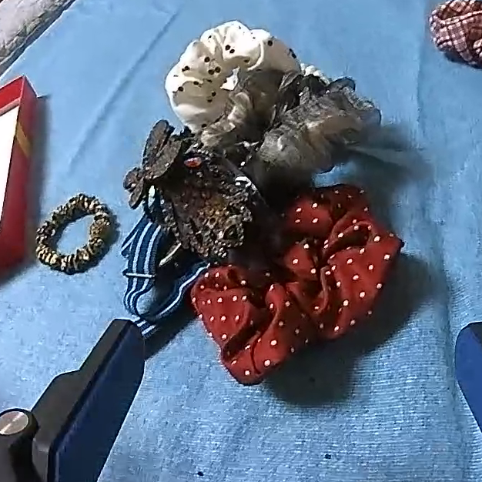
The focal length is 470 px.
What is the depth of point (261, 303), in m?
0.194
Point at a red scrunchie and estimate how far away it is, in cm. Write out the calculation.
Position in the image: (326, 283)
Opposite edges: (219, 346), (376, 222)
Apparent size = √((376 - 219)² + (346 - 222)²) = 200 px
Actual size ≈ 8.2 cm
Depth = focal length × actual size / apparent size = 470 × 8.2 / 200 = 19.3 cm
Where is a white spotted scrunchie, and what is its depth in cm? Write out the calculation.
Position in the image: (202, 78)
Opposite edges: (169, 99), (278, 39)
Apparent size = √((278 - 169)² + (99 - 39)²) = 124 px
Actual size ≈ 7.6 cm
Depth = focal length × actual size / apparent size = 470 × 7.6 / 124 = 28.8 cm
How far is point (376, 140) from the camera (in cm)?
27.4
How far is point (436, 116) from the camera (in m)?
0.275
